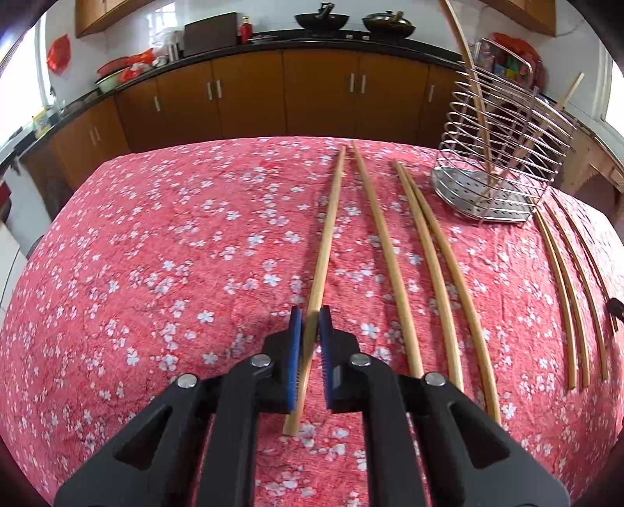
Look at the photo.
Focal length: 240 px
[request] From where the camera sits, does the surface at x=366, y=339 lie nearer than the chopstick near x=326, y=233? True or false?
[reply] true
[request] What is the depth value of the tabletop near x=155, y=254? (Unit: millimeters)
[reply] 159
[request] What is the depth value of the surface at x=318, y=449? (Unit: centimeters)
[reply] 8.5
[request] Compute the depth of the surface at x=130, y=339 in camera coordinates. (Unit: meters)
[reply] 0.114
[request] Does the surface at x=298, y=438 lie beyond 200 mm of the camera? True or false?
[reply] false
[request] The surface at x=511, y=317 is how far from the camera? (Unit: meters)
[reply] 0.123
